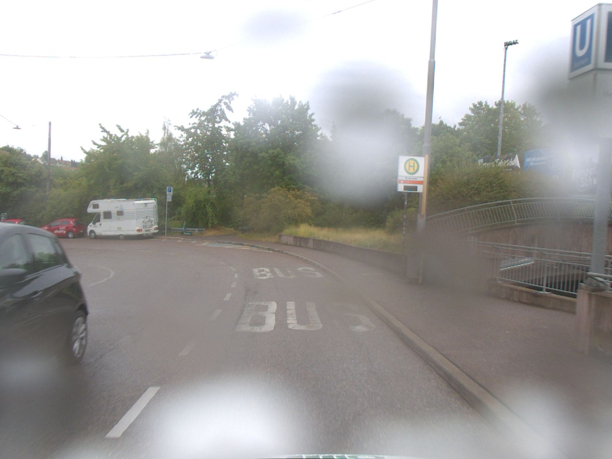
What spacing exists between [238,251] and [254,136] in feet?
61.3

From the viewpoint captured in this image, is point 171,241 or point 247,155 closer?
point 171,241

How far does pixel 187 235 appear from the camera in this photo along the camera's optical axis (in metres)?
47.4

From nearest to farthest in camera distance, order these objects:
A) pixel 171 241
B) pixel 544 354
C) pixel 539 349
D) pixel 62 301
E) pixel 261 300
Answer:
pixel 62 301
pixel 544 354
pixel 539 349
pixel 261 300
pixel 171 241

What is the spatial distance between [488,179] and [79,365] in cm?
1635

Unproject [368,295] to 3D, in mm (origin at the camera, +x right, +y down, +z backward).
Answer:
(1403, 1413, -13981)

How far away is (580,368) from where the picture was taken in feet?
21.4

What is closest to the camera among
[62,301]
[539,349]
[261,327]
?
[62,301]

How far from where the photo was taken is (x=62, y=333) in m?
6.56

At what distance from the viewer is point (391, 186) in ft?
173

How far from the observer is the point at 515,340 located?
8189 mm

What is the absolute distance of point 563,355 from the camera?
24.0 feet

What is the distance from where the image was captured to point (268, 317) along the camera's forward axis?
1099cm

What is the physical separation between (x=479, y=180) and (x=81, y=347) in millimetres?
16013

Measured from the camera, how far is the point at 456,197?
20410 mm

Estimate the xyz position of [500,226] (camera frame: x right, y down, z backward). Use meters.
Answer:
(6.19, -0.11, -19.72)

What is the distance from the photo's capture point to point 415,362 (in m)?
7.39

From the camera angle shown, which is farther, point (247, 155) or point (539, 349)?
point (247, 155)

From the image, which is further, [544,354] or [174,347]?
[174,347]

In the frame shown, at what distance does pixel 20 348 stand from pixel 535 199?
61.9ft

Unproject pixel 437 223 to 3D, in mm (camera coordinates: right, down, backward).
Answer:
(4370, -188, -20592)

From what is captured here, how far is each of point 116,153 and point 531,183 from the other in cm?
4407

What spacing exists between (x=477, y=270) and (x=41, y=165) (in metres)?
50.5
